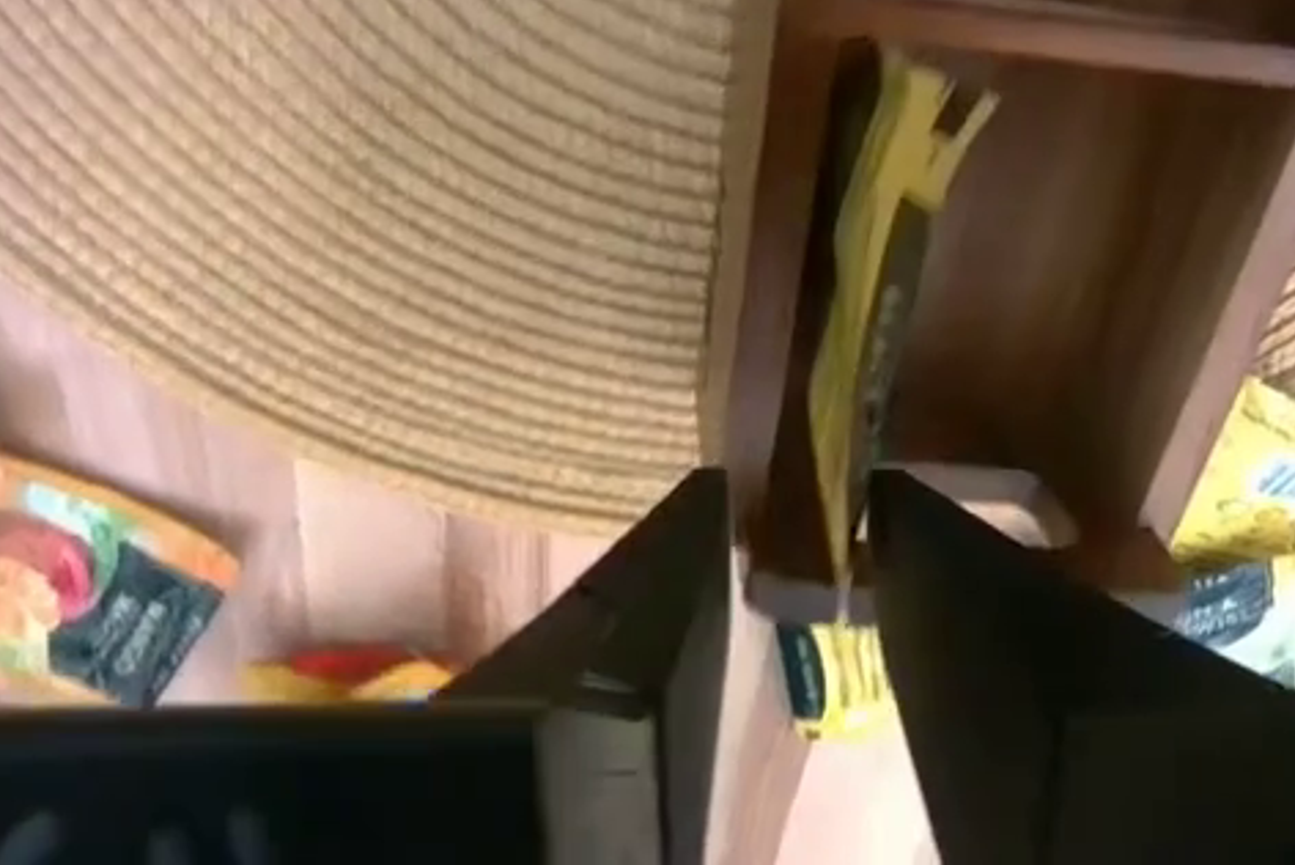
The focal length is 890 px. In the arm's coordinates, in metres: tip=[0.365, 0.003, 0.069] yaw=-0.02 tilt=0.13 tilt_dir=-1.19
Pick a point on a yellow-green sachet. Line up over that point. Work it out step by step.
Yellow-green sachet: pixel (865, 317)
Going straight down, the gripper lands at: (801, 440)
Offset right in the picture ≈ 0.007 m
Offset up in the picture ≈ 0.023 m
Picture right, in the arm's axes = (cos(yaw), sin(yaw)) = (cos(-0.02), sin(-0.02)) = (1.000, -0.020)
Picture up, in the arm's axes = (-sin(yaw), cos(yaw)) = (0.020, 1.000)
Move = offset right · picture right + offset up · picture up = 0.007 · (1.000, -0.020) + 0.023 · (0.020, 1.000) = (0.007, 0.023) m
New position = tip + move = (0.365, 0.003) + (0.007, 0.023) = (0.372, 0.026) m
Length of the move = √(0.007² + 0.023²) = 0.024 m
Lined up already (within 0.02 m)? 0.024 ≥ 0.02, so no
